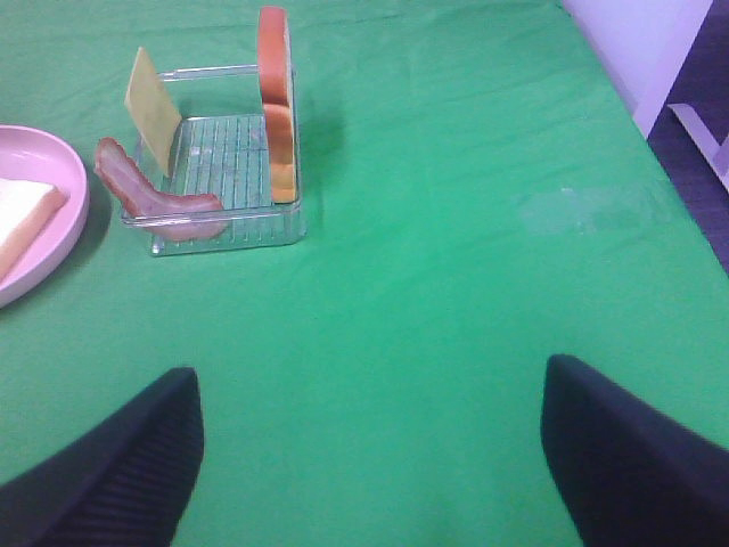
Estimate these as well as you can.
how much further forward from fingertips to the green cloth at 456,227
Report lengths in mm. 342 mm along the approach axis.
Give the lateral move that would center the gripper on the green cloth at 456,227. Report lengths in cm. Estimate: 8.3 cm right.
